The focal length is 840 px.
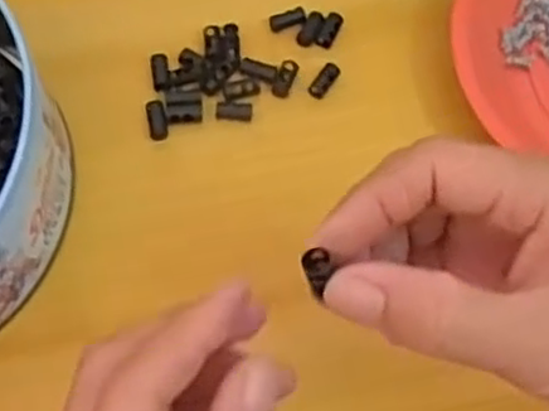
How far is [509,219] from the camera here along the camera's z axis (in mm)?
242

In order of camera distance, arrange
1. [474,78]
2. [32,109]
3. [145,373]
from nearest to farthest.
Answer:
[145,373], [32,109], [474,78]

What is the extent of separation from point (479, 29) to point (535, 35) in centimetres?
3.7

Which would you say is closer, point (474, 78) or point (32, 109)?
point (32, 109)

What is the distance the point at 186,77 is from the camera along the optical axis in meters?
0.41

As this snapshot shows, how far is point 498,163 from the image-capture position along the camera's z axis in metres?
0.24

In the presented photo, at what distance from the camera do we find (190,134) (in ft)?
1.33

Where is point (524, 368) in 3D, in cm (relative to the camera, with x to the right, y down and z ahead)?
(6.9, 4.5, 23.4)

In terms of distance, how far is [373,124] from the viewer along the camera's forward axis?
16.37 inches

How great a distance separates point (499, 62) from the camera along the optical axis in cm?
42.2

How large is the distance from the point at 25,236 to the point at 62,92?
9.1 centimetres

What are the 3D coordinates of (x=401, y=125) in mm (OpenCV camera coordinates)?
(63, -40, 416)

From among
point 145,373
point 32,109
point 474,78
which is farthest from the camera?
point 474,78

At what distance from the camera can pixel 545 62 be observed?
43.1 centimetres

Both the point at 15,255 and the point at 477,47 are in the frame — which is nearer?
the point at 15,255

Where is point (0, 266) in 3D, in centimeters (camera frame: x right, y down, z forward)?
(-10.7, 2.4, 32.5)

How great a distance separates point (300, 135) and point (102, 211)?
103 mm

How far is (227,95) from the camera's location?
412 mm

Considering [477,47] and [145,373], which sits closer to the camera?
[145,373]

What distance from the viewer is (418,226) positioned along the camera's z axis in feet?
0.92

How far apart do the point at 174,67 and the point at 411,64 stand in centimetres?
12.0

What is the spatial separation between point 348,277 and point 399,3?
0.778 ft

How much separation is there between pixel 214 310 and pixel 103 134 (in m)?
0.18
